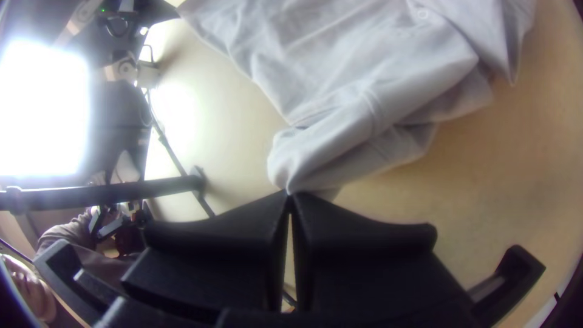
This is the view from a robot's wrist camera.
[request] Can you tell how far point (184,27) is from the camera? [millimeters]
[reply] Its depth is about 383 mm.
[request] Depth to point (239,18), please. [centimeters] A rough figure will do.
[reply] Around 24 cm.
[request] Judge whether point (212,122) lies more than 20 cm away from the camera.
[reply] yes
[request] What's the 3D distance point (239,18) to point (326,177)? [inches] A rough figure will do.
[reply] About 9 in, straight-line.
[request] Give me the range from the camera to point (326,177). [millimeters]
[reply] Its depth is about 125 mm.
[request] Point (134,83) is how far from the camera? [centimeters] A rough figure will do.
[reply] Around 40 cm.
